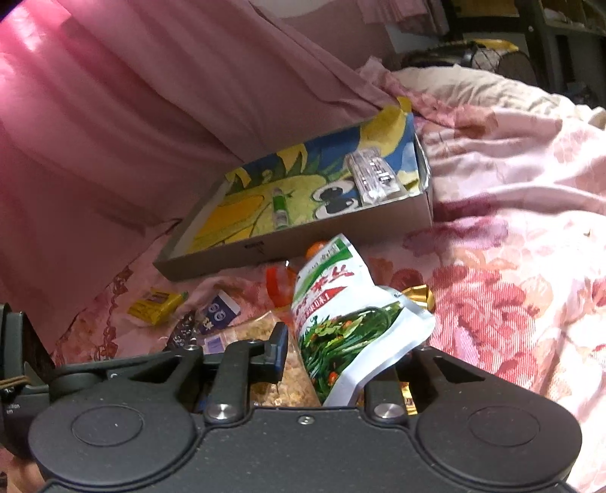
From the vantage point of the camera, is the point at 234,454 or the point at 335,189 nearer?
the point at 234,454

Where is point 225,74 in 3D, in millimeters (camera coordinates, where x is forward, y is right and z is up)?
(475, -166, 386)

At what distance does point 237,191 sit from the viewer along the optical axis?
0.495m

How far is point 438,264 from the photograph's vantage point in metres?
0.217

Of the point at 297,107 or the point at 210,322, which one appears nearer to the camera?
the point at 210,322

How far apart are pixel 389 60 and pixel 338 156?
43.6 cm

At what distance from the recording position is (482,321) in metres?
0.168

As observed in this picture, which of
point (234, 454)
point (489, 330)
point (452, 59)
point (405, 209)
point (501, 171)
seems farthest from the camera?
point (452, 59)

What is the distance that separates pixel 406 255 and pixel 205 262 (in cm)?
22.0

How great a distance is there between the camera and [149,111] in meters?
0.457

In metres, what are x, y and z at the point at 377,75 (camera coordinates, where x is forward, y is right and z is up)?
(0.456, 0.139, 0.366)

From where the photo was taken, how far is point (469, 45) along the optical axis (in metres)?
0.374

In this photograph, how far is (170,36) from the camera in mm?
383

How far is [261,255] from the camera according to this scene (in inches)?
11.24

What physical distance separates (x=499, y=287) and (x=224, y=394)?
199 millimetres

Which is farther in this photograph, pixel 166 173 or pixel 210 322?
pixel 166 173

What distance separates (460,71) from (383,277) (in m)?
0.371

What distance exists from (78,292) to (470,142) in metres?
0.732

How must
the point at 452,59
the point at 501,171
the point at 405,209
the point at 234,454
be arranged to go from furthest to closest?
the point at 452,59, the point at 501,171, the point at 405,209, the point at 234,454

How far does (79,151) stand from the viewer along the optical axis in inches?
15.23

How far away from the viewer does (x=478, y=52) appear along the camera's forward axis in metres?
0.350

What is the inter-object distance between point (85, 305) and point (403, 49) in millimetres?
1002

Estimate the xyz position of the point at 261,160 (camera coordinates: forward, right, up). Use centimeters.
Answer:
(48.7, -8.0, 18.4)
